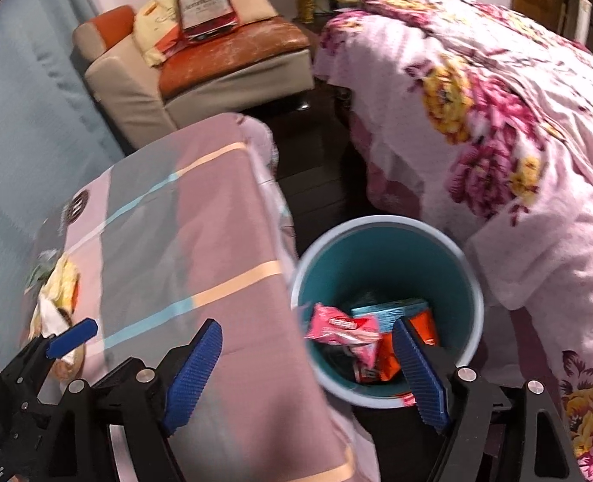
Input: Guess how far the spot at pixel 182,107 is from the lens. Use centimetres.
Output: 93.6 centimeters
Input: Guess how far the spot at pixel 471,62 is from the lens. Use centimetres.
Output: 29.2 centimeters
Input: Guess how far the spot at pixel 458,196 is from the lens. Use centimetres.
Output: 30.7 centimeters
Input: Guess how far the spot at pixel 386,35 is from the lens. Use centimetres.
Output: 38.2 centimeters
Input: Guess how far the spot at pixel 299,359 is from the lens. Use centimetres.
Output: 21.8 centimeters
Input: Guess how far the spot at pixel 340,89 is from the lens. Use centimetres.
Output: 58.9 centimeters
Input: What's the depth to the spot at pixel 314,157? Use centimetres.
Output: 107.3 centimeters
